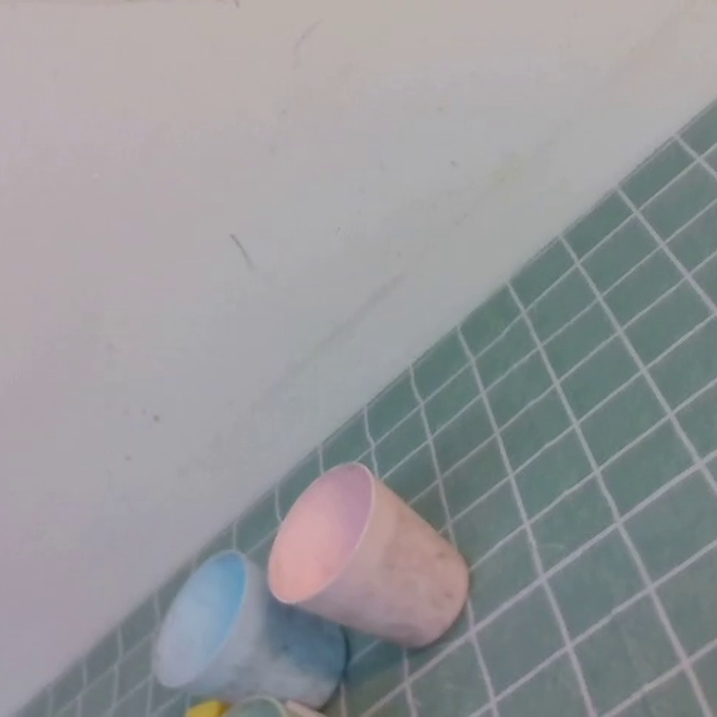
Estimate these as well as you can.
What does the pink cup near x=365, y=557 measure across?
65 mm
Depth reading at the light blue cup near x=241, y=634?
451 mm
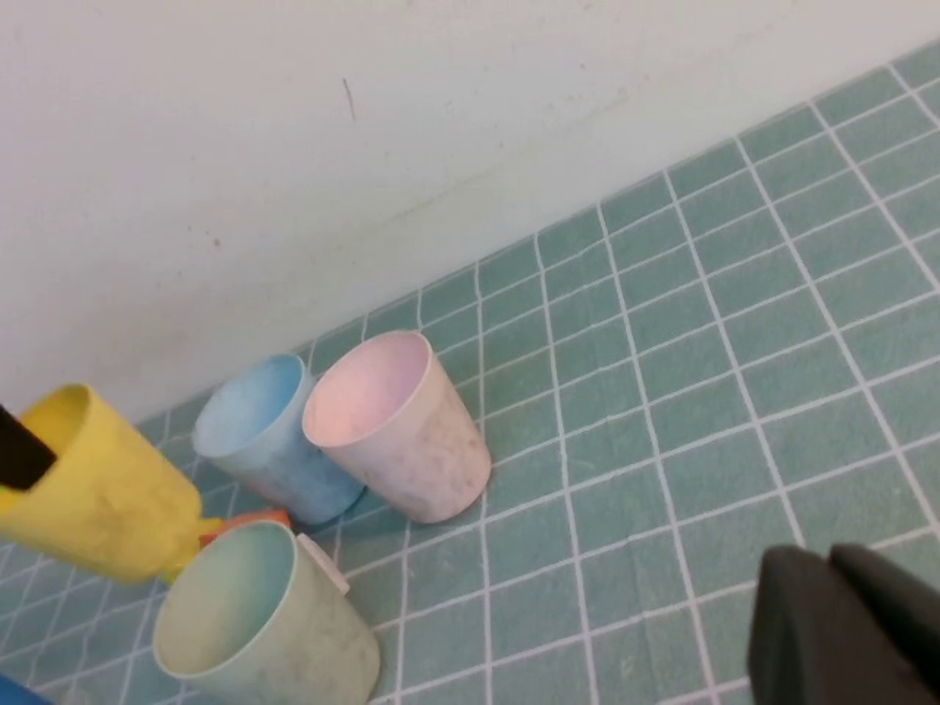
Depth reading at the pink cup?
408 mm
